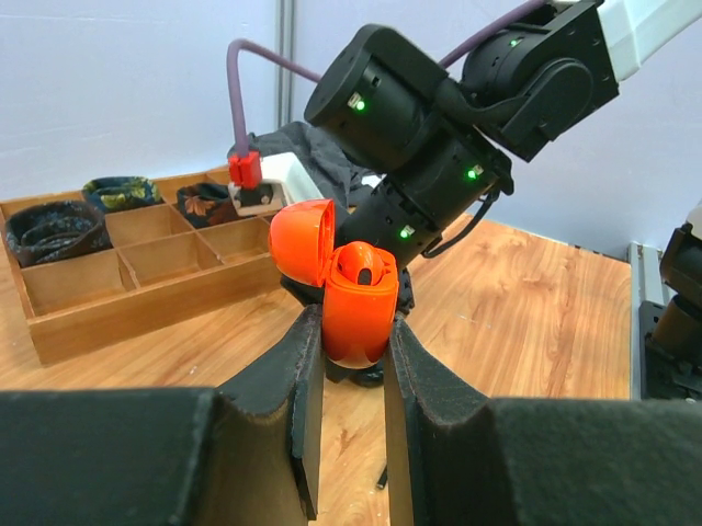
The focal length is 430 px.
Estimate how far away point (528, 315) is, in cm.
50.7
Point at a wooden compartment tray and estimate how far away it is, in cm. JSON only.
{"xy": [127, 306], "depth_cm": 38.2}
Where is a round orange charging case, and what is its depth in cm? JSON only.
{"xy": [357, 274], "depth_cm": 11.4}
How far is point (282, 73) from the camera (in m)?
0.895
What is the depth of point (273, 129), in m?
0.953
